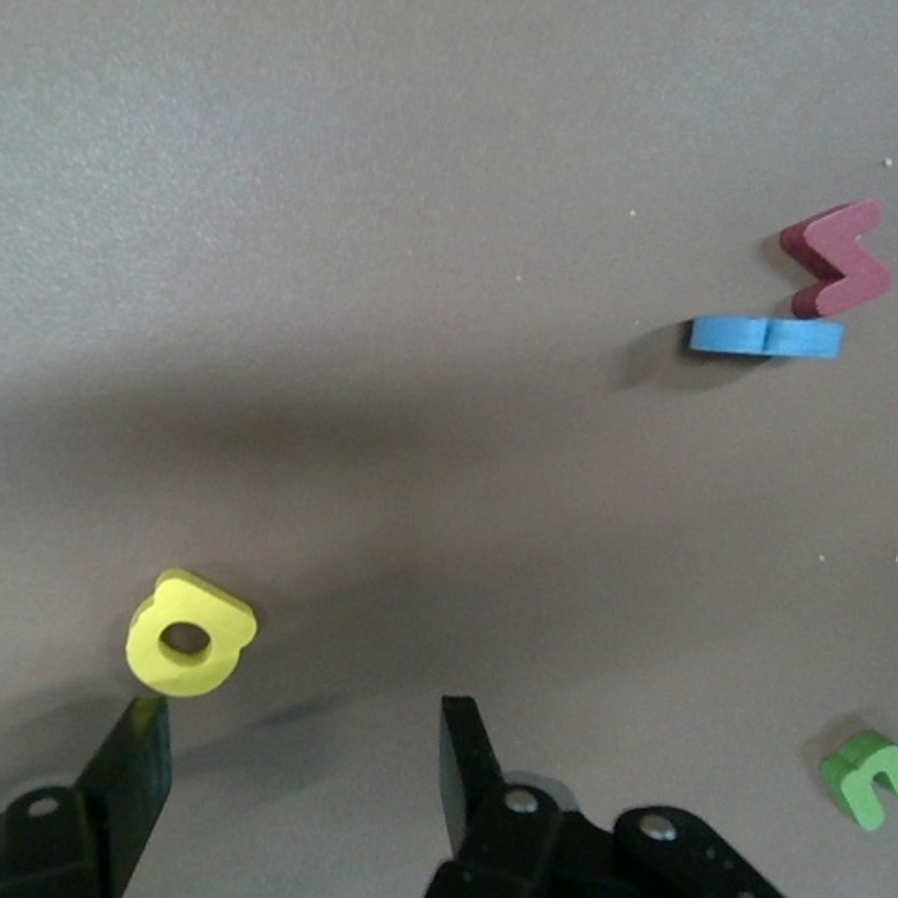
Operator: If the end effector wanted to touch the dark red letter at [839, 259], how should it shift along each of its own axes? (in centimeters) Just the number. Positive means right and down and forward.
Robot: (13.1, -10.9, 2.2)
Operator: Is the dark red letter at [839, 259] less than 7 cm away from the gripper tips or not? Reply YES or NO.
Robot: NO
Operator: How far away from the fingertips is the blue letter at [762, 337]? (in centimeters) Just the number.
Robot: 13.5
